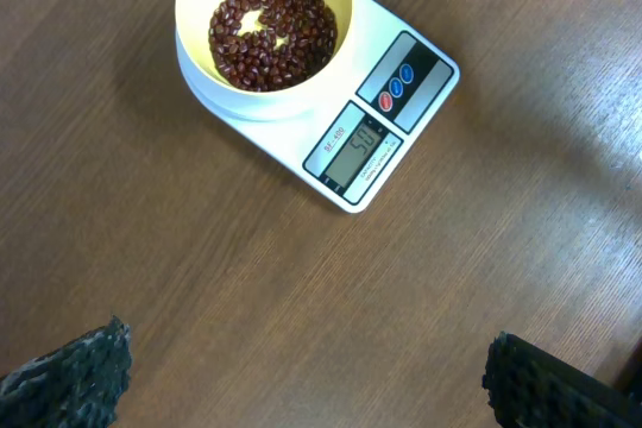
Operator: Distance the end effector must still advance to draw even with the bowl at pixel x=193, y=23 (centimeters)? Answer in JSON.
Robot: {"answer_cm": 22.9}
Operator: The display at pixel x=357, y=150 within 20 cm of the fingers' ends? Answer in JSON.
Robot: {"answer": false}
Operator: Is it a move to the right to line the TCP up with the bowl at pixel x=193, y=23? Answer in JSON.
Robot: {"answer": false}
